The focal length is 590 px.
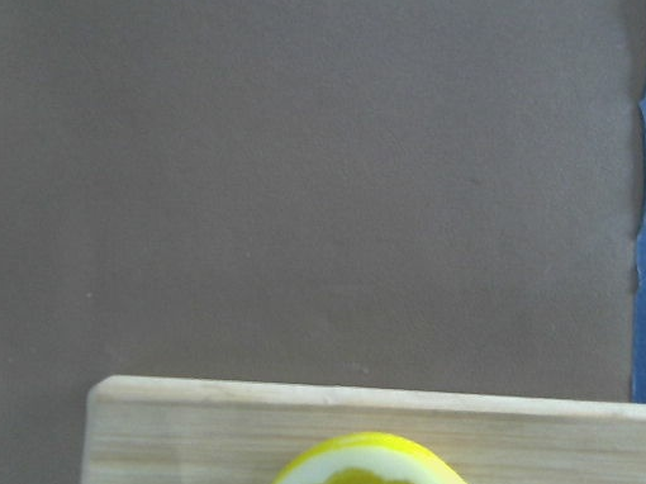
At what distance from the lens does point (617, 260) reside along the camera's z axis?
0.185 metres

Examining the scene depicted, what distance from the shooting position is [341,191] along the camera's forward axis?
18.1cm

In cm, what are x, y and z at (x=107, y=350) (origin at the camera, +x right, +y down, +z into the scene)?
(-6.5, 3.2, 17.5)

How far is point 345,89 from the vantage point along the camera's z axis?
182 millimetres

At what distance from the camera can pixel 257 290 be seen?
179 mm

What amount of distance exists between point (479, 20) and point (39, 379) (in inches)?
6.87

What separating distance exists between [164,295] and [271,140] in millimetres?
58

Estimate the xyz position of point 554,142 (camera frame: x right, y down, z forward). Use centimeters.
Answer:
(7.3, -3.1, 18.5)

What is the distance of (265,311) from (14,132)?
94 mm

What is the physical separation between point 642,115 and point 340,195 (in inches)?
3.94

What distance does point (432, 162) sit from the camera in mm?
183

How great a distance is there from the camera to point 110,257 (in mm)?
177

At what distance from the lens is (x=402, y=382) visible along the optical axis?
180mm

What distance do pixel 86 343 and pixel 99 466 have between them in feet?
0.118

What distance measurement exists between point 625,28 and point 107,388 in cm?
19.3

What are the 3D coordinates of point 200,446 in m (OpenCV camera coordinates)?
(-0.033, 0.056, 0.161)

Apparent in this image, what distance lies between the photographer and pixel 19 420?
17.3 centimetres

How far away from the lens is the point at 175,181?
17.8 centimetres
